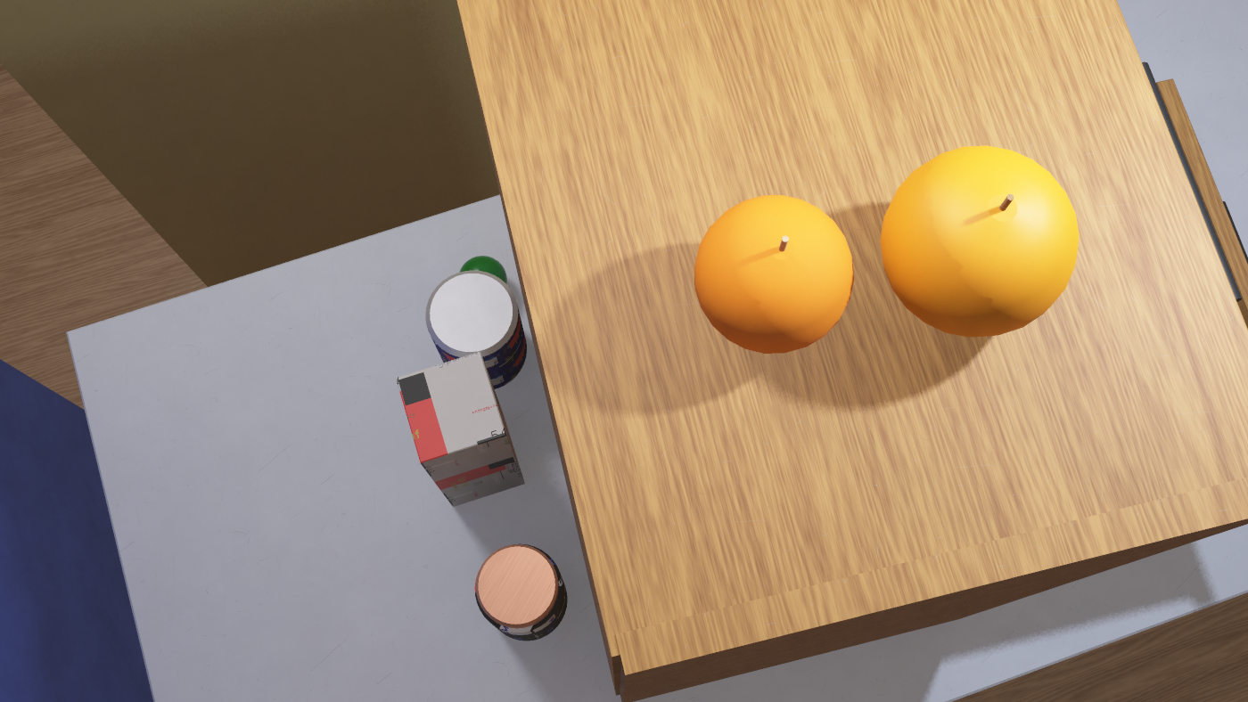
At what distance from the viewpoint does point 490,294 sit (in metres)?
1.034

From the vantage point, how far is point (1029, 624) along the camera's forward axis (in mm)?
1070

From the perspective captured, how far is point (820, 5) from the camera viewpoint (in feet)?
1.922

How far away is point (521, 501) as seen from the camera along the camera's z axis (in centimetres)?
109.8

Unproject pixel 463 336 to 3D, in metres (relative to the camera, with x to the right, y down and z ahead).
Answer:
(-0.127, -0.012, 1.024)

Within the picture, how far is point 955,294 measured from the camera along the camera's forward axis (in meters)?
0.490

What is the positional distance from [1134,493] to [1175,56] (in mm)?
833

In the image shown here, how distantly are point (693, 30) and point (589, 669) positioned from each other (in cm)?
62.9

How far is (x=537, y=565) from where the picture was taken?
96.4 centimetres

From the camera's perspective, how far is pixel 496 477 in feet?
3.424

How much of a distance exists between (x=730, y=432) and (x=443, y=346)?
1.737ft

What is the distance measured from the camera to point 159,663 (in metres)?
1.060

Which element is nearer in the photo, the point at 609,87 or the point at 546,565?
the point at 609,87

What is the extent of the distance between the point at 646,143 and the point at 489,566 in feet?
1.584

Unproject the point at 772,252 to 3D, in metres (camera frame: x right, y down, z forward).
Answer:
(0.056, -0.037, 0.490)

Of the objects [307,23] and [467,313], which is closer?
[467,313]

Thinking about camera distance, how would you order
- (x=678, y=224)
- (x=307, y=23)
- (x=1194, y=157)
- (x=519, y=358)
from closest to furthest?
(x=678, y=224)
(x=1194, y=157)
(x=519, y=358)
(x=307, y=23)

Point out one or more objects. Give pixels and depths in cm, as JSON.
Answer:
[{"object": "jar", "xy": [521, 591], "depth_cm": 95.8}]
